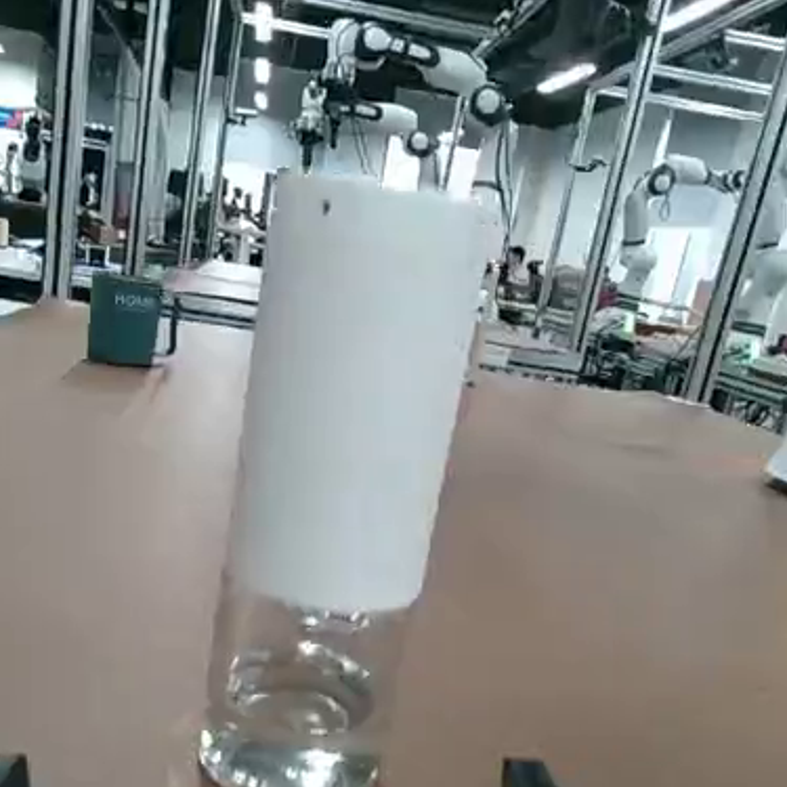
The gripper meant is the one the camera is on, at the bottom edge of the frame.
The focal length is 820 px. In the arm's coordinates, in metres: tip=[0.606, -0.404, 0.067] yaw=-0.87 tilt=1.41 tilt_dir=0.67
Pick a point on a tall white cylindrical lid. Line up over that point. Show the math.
Tall white cylindrical lid: pixel (374, 271)
Where the gripper would land: below the picture
Offset right in the picture ≈ 0.009 m
Offset up in the picture ≈ 0.070 m
Picture right, in the arm's axes = (cos(yaw), sin(yaw)) = (cos(-0.87), sin(-0.87)) = (0.645, -0.764)
Picture up, in the arm's axes = (-sin(yaw), cos(yaw)) = (0.764, 0.645)
Move = offset right × picture right + offset up × picture up = 0.009 × (0.645, -0.764) + 0.070 × (0.764, 0.645) = (0.059, 0.038) m
Goal = tip + move = (0.606, -0.404) + (0.059, 0.038) = (0.665, -0.366) m
Length of the move = √(0.059² + 0.038²) = 0.070 m
Already lined up (within 0.02 m)? 0.070 ≥ 0.02, so no
